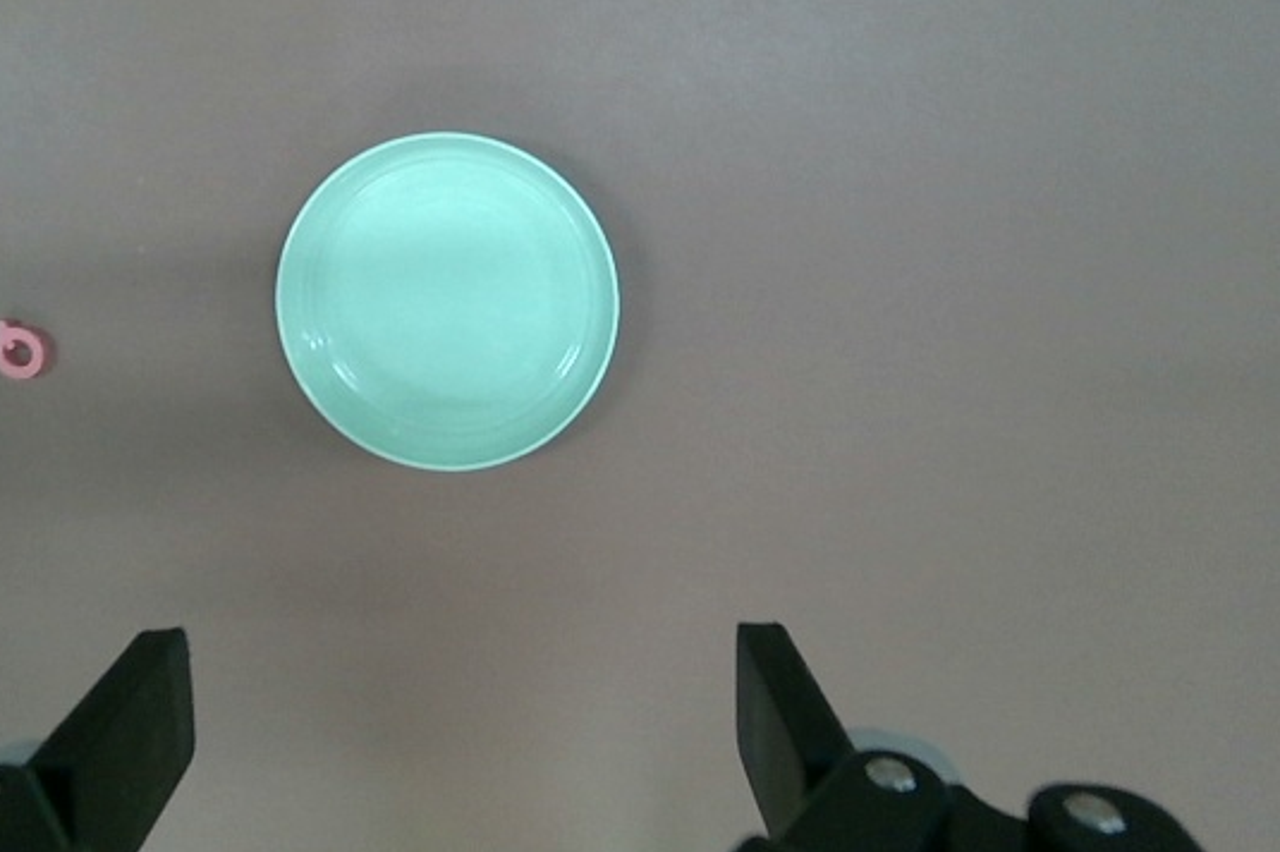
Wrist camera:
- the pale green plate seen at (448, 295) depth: 0.556 m.
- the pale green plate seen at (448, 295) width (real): 0.198 m.
